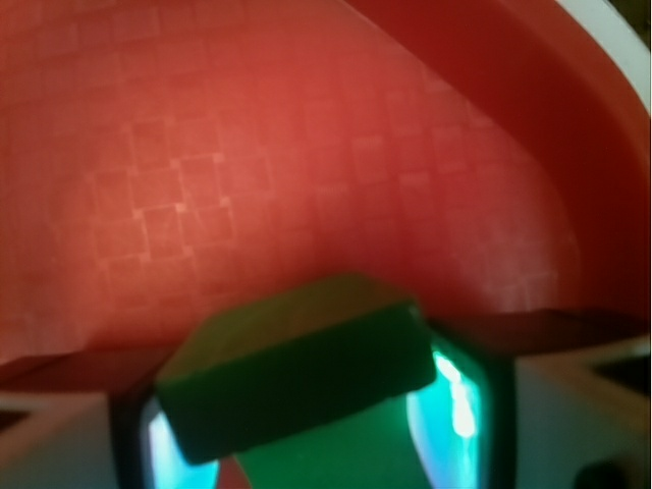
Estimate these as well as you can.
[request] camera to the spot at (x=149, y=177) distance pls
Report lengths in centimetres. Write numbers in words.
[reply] seven centimetres
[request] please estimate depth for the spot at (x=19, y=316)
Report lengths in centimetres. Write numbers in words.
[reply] seven centimetres
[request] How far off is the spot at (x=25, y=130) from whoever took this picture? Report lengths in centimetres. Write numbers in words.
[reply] six centimetres
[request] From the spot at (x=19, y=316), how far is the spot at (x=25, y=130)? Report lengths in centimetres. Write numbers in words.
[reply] four centimetres
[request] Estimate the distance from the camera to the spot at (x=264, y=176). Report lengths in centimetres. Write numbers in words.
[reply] seven centimetres
